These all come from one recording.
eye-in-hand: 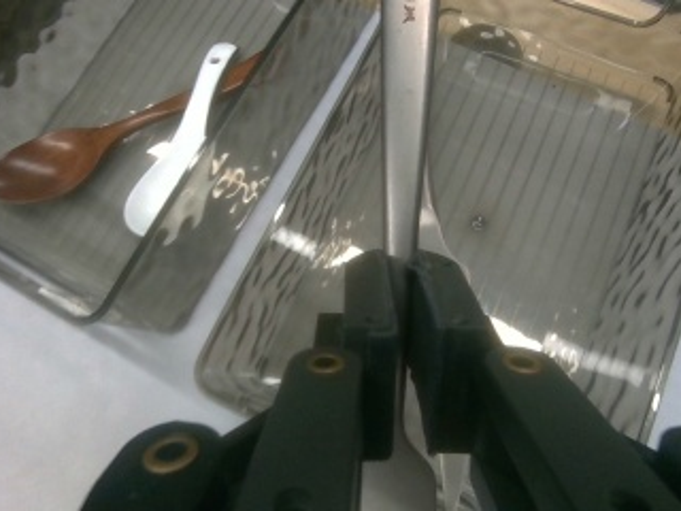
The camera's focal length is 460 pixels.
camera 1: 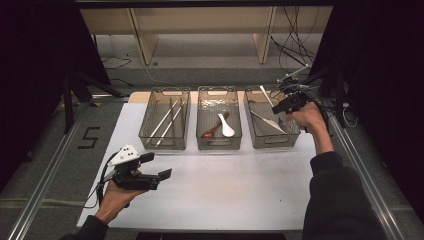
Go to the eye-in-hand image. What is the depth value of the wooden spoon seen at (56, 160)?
About 0.265m.
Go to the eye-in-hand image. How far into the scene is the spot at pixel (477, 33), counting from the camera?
About 0.280m.
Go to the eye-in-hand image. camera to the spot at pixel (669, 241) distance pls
About 0.191m.
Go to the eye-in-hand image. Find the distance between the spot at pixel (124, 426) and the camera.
About 0.248m.
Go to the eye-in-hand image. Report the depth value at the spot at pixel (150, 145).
About 0.284m.
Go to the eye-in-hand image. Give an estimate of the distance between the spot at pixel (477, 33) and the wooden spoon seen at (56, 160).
About 0.258m.
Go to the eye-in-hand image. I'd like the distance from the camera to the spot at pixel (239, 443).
About 0.063m.
